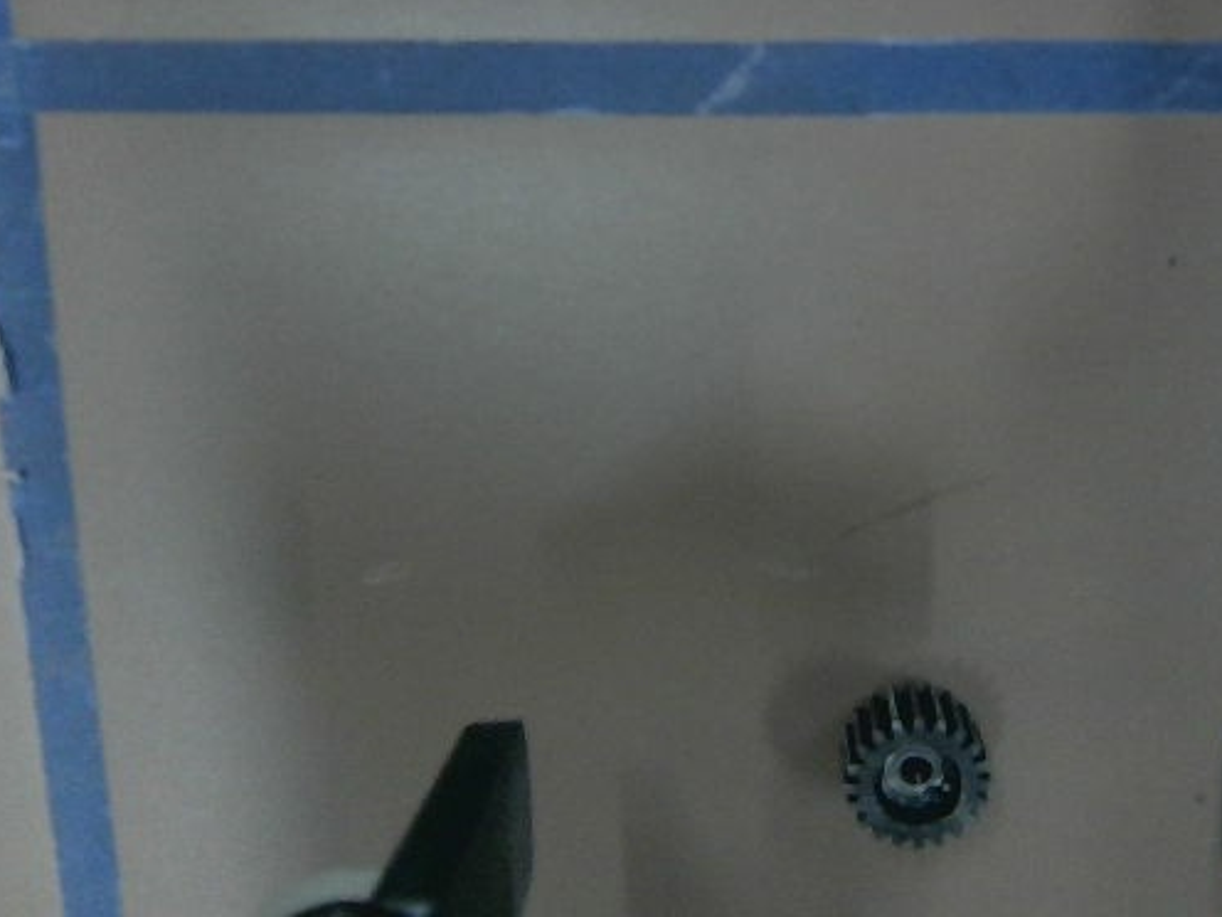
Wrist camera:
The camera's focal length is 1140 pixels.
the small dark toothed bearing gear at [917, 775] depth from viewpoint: 175 mm.
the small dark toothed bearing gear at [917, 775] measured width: 21 mm.
